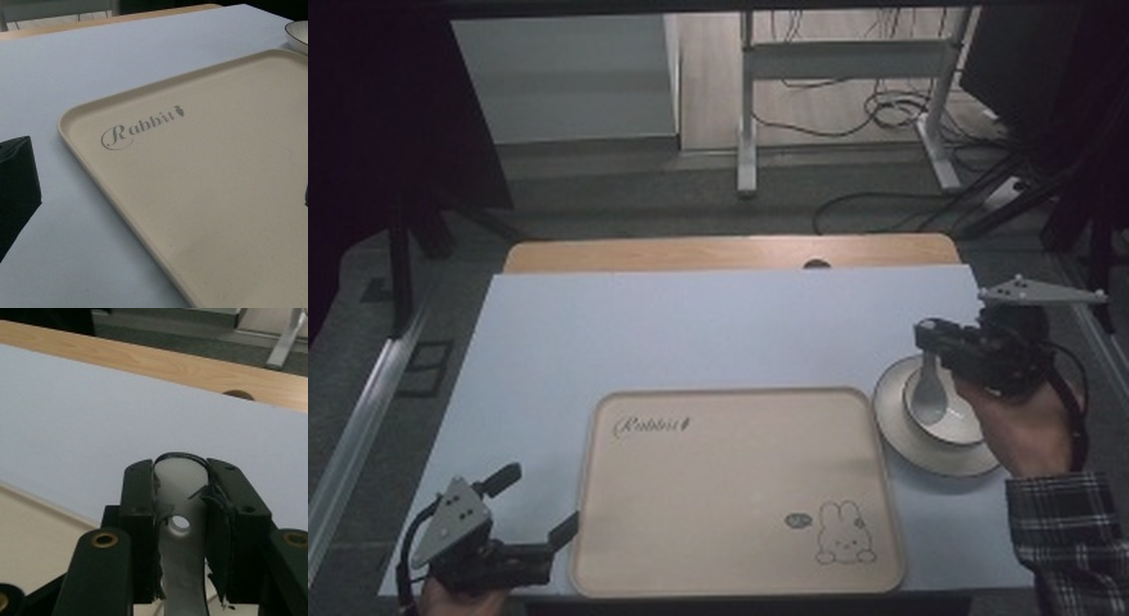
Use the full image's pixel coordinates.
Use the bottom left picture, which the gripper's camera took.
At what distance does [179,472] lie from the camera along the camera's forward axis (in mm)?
115

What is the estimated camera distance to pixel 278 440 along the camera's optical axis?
373mm

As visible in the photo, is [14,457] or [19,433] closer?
[14,457]

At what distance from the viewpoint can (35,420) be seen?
435 mm

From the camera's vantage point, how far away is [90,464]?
1.235ft

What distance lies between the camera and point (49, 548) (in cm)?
31.1

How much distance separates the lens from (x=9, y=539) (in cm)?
32.1

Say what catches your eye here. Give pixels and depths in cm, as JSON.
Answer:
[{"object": "white ceramic spoon", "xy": [179, 543], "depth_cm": 9.6}]

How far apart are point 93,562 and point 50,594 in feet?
0.04

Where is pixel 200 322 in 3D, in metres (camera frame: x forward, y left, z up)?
(1.748, -0.247, 0.734)

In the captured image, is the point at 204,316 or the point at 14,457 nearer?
the point at 14,457

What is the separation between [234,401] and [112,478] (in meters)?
0.18

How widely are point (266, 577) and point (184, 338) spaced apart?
5.677 feet

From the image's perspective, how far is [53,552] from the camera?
1.008 feet

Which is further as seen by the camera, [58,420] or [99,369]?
[99,369]

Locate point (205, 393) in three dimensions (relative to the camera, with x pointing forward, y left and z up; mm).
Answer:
(435, -68, 89)

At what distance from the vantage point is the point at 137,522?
0.08 m

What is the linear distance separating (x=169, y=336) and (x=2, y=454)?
147.0 centimetres
